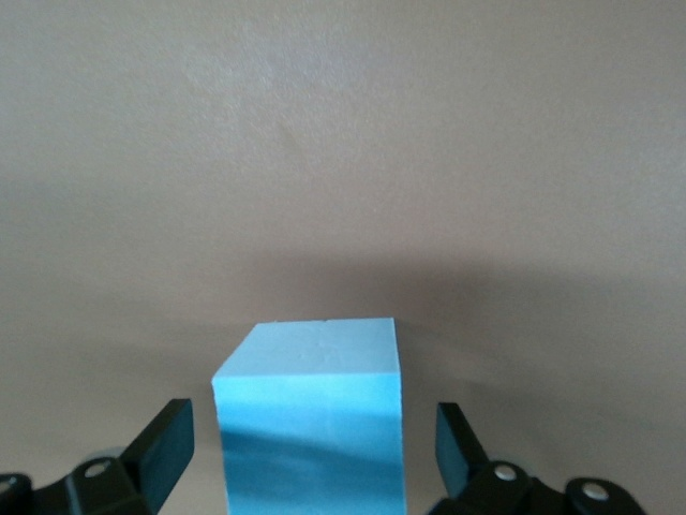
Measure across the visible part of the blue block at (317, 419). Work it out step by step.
Physical size ≈ 5.7 cm
Edges: (219, 423), (401, 416)
Size in pixels = √((401 - 219)² + (423 - 416)²) = 182 px
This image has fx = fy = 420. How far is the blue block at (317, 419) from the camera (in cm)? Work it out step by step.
Distance = focal length × physical size / size in pixels = 420 × 5.7 / 182 = 13.2 cm
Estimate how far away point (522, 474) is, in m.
0.104
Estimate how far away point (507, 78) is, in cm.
16.7
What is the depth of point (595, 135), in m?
0.169
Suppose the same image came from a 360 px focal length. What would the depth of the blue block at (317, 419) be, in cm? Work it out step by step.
Distance = focal length × physical size / size in pixels = 360 × 5.7 / 182 = 11.3 cm
